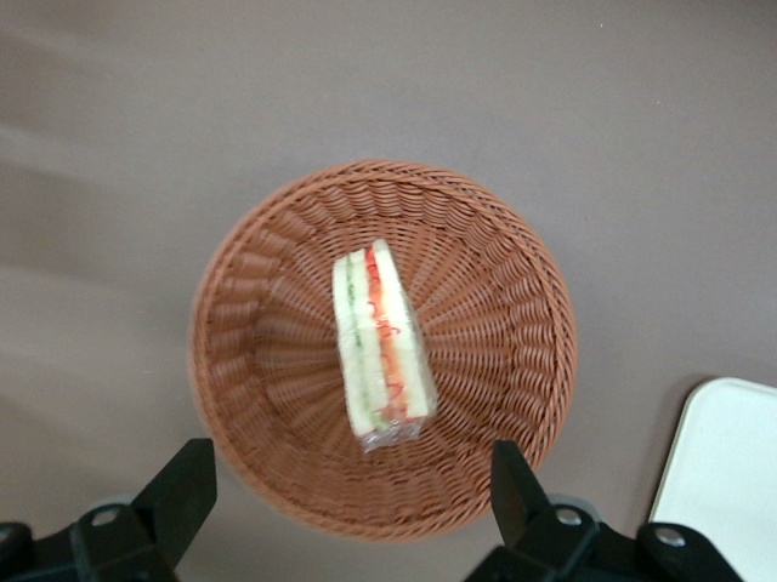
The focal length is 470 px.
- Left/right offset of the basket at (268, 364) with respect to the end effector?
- Left 0.090m
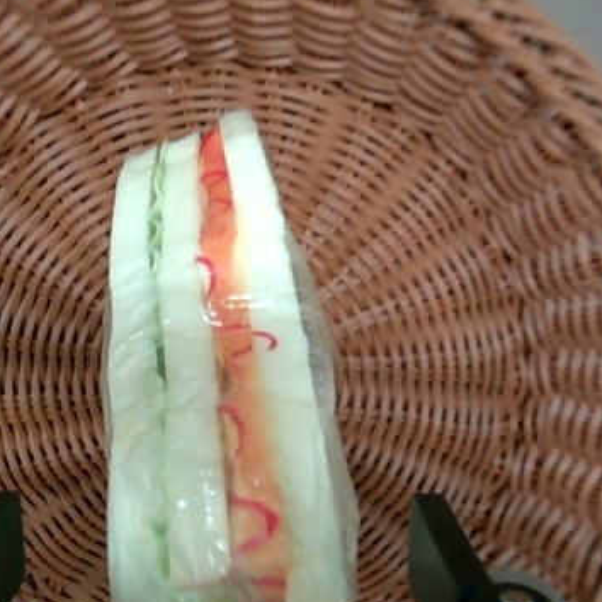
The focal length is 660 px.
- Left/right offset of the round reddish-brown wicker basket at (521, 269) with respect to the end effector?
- Right 0.101m
